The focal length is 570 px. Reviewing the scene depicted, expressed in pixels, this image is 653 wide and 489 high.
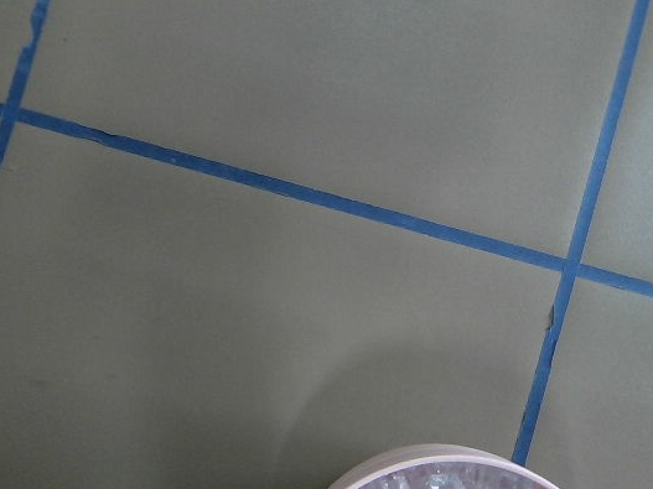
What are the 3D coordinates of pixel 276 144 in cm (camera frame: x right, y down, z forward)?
(-3.5, -7.0, 40.0)

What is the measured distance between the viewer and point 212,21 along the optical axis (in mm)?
398

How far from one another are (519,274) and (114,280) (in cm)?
28.3

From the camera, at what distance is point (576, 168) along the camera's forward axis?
15.96 inches

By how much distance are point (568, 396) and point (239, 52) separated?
33.7 cm

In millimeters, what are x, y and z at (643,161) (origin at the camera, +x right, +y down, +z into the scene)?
(230, -60, 407)

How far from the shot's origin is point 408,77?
0.402 m

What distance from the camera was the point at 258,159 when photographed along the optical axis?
1.313 feet

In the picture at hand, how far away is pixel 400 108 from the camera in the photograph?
40.2cm

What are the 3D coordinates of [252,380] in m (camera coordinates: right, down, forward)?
(-0.052, 0.095, 0.402)

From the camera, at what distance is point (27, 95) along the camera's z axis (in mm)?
395

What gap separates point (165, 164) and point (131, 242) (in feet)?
0.192

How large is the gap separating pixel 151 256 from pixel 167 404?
10.2cm

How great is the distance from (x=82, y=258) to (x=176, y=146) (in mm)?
100

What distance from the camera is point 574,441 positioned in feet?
1.340

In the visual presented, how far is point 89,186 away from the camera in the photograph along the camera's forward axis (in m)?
0.397

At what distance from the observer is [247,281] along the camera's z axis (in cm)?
40.1

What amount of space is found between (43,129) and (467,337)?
32.7cm
